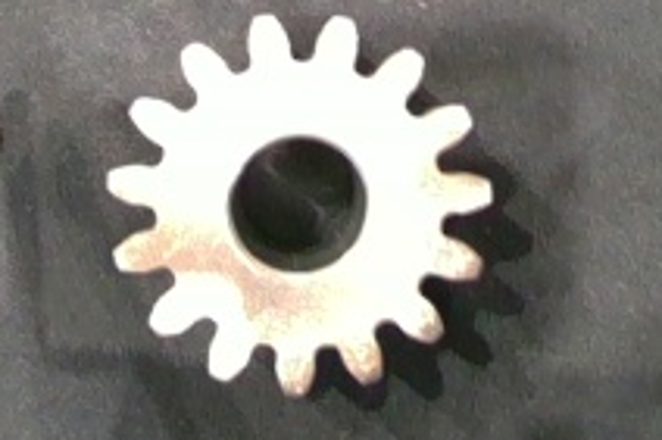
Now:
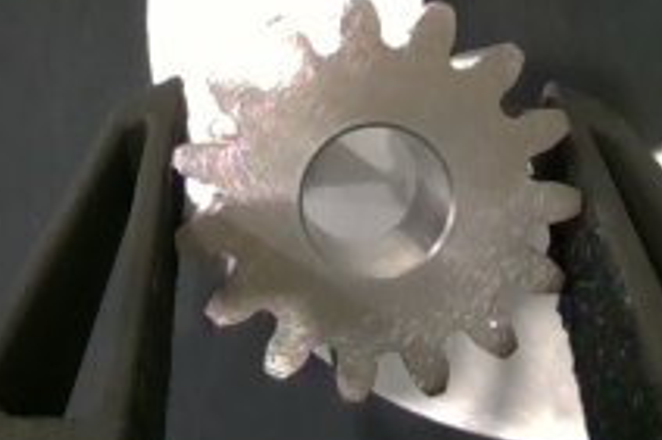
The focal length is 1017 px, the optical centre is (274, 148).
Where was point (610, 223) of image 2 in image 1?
on the gripper
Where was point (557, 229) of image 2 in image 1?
on the gripper
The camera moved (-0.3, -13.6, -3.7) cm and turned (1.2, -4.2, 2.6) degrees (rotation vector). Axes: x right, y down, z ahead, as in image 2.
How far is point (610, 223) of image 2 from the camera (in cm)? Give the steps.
Same point in image 1: it moves with the camera, so can't triangulate
Depth by eye ≈ 9.6 cm
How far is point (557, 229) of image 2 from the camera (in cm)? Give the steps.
Same point in image 1: it moves with the camera, so can't triangulate
Depth by eye ≈ 11.7 cm
